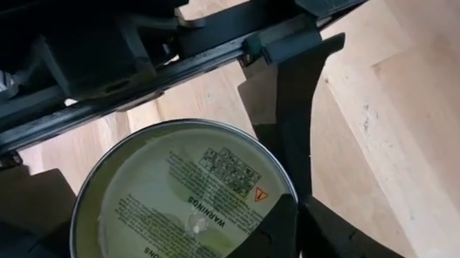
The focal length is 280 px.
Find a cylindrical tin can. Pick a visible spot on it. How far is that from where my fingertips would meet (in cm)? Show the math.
Where the fingertips would meet: pixel (295, 206), depth ≈ 10.9 cm
Cylindrical tin can: pixel (183, 188), depth ≈ 11.7 cm
Forward = object depth - fingertip depth = 11.7 - 10.9 = 0.8 cm
Right of the fingertips ≈ -4.5 cm
Down from the fingertips ≈ -0.6 cm
Distance = sqrt(forward^2 + right^2 + down^2) = sqrt(0.8^2 + (-4.5)^2 + (-0.6)^2) = 4.6 cm
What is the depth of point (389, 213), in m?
0.251
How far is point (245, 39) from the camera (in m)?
0.103
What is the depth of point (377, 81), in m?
0.283
